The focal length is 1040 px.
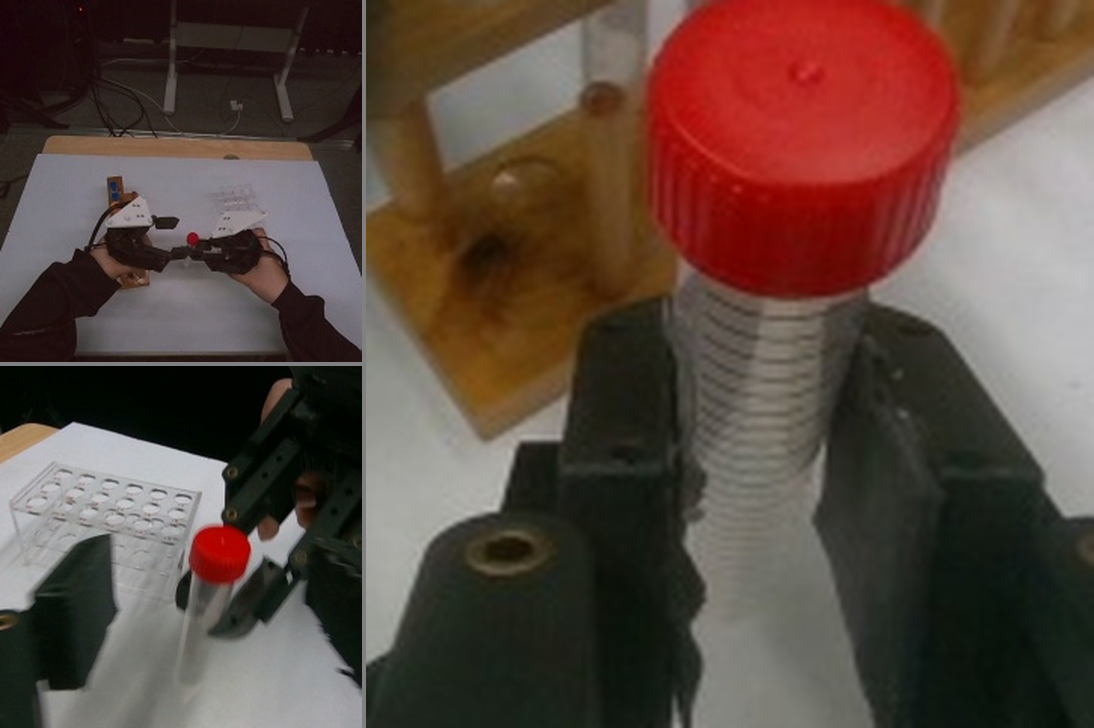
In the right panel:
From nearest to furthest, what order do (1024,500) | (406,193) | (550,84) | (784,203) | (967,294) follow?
(784,203)
(1024,500)
(406,193)
(967,294)
(550,84)

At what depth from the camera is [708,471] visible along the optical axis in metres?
0.10

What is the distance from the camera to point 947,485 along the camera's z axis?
7.3 cm

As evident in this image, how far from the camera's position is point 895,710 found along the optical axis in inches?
3.26

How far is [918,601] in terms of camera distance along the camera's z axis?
7.7cm

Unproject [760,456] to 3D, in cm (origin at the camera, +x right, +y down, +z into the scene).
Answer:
(0.2, 0.8, 9.2)

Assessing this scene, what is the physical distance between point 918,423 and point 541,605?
0.03 metres

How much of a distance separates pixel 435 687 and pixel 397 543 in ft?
0.59

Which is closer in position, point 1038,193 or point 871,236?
point 871,236

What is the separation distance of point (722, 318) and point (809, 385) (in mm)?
12

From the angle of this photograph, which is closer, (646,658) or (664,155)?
(664,155)

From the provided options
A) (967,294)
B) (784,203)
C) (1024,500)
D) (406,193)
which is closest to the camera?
(784,203)

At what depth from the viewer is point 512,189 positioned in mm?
262

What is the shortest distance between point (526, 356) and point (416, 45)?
0.248 ft

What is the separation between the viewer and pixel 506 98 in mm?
300

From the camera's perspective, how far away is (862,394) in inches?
3.48

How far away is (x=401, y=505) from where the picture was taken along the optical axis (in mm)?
230

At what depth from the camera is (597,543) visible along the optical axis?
77 millimetres

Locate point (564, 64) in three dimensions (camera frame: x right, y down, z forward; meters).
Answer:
(-0.050, -0.090, 0.308)

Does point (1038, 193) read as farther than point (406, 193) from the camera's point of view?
Yes

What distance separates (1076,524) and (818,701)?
14.8cm

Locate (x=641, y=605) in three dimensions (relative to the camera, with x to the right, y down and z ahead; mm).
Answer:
(-7, 18, 78)

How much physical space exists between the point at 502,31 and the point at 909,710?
15.5 centimetres
